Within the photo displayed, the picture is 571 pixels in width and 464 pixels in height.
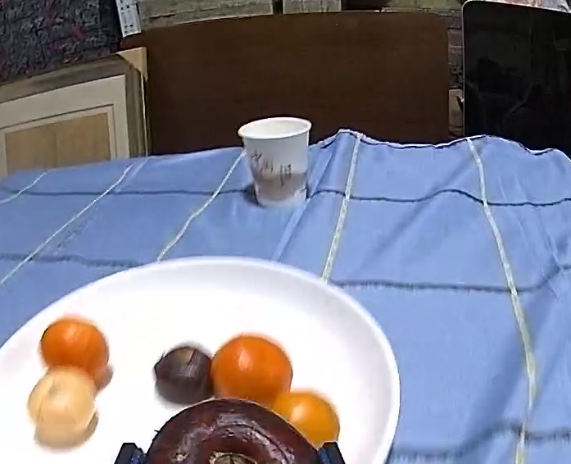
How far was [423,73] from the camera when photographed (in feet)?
4.136

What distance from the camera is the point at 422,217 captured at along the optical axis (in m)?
0.490

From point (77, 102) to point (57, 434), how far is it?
4.340 ft

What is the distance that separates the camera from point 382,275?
0.409m

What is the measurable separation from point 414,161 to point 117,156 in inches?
39.96

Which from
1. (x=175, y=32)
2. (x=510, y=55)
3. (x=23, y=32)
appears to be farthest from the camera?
(x=23, y=32)

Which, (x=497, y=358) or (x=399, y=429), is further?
(x=497, y=358)

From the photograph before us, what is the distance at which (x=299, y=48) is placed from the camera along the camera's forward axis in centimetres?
129.5

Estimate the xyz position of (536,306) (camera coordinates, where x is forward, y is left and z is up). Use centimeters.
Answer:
(35.0, -19.3, -4.8)

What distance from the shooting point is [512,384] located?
272 mm

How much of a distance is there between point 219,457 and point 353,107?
1298 millimetres

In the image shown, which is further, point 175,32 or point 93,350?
point 175,32

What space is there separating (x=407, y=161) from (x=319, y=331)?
35.9cm

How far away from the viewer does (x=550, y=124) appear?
45.61 inches

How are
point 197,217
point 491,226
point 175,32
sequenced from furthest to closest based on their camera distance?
point 175,32 → point 197,217 → point 491,226

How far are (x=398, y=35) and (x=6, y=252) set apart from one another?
1093 millimetres

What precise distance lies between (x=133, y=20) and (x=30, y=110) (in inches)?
16.44

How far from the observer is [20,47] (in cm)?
146.7

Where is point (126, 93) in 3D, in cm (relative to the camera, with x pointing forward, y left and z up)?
(134.8, 43.4, 40.7)

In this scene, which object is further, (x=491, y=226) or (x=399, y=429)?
(x=491, y=226)

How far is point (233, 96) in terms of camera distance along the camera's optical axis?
1362mm

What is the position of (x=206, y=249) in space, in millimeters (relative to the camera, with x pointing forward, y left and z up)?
(473, 75, -16)

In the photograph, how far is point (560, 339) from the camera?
1.029ft
